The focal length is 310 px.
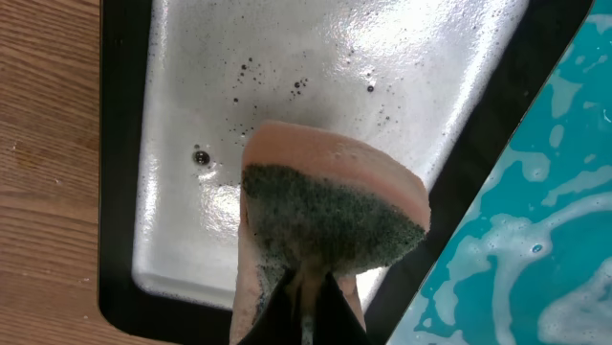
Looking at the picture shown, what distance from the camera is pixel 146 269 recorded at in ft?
0.739

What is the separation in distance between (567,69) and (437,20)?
79mm

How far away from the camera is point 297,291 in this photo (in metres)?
0.078

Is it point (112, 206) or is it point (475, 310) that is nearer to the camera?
point (112, 206)

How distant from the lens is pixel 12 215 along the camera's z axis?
0.708 ft

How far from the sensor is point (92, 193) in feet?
0.684

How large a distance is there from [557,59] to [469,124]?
0.050 meters

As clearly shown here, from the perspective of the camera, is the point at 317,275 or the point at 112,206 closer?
the point at 317,275

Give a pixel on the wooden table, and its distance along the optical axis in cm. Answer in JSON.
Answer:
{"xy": [48, 144], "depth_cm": 19.4}

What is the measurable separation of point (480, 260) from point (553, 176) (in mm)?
74

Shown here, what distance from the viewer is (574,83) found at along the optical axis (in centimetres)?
17.1

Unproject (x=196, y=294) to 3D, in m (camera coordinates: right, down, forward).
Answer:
(-0.085, 0.091, 0.235)

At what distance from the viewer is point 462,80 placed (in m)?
0.170

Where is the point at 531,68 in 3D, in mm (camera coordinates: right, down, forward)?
(106, -50, 147)

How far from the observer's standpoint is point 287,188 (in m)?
0.096

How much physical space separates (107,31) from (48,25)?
2.52 inches

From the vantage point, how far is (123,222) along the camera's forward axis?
0.195 m

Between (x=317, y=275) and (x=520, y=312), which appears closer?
(x=317, y=275)

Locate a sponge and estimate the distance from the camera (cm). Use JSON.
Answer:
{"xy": [329, 216], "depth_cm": 9.5}
